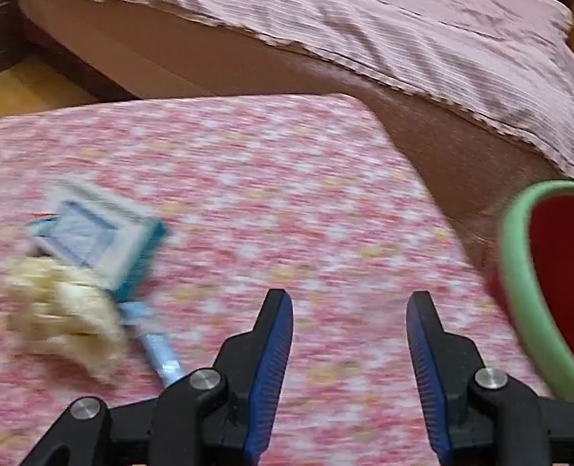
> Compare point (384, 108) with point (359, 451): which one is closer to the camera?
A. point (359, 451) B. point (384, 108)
A
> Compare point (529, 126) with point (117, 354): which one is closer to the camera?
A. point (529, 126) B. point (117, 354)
B
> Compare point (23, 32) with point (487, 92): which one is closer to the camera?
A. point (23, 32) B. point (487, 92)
B
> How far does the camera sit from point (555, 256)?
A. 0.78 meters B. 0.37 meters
B
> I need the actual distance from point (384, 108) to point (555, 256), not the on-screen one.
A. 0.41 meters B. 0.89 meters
A
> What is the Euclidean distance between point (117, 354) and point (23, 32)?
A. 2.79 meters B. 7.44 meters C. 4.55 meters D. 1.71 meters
D
